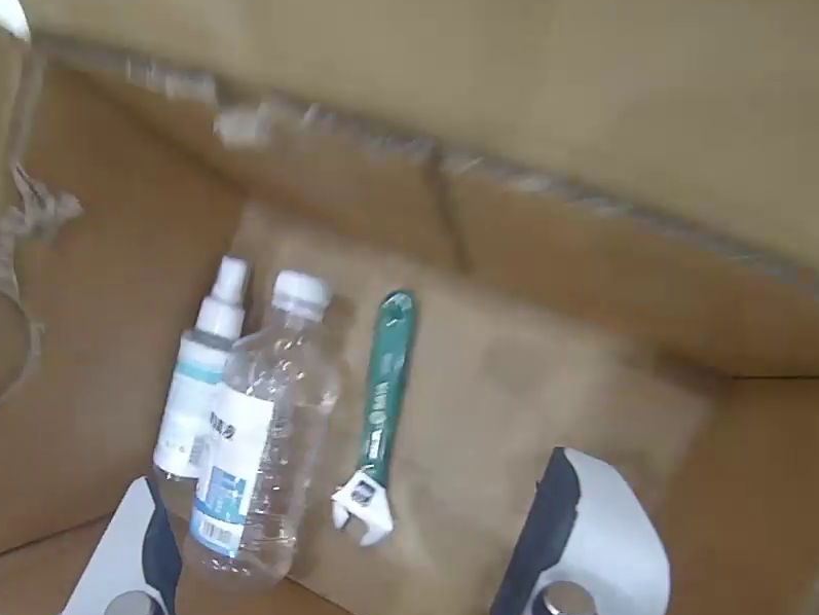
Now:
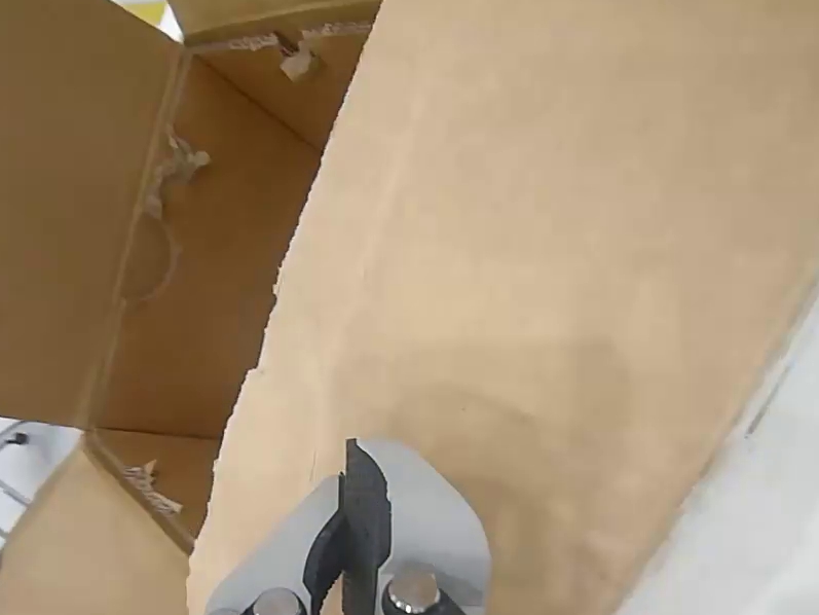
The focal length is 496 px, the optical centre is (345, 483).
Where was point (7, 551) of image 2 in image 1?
out of view
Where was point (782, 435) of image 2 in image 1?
hidden
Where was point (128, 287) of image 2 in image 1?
out of view
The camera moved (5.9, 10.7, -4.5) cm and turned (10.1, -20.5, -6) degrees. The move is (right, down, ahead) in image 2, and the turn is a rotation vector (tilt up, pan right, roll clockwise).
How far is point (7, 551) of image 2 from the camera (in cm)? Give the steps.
Match in image 1: out of view, so can't triangulate
Estimated depth: about 30.5 cm
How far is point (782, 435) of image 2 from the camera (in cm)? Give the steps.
Match in image 1: hidden, so can't triangulate
Estimated depth: about 21.7 cm
